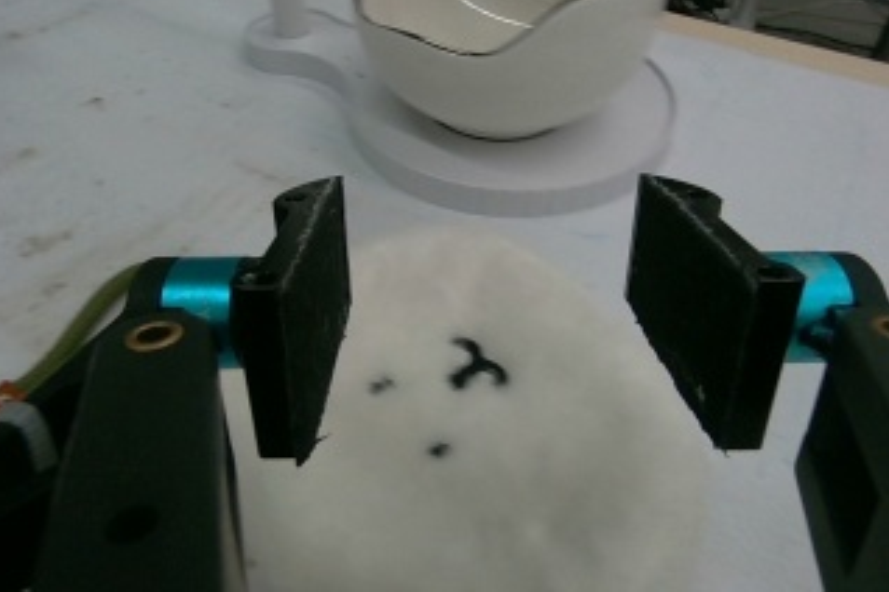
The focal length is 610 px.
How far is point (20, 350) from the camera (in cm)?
22.0
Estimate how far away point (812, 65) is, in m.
0.357
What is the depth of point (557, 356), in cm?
18.7
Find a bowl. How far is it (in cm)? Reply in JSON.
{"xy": [510, 9], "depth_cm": 30.4}
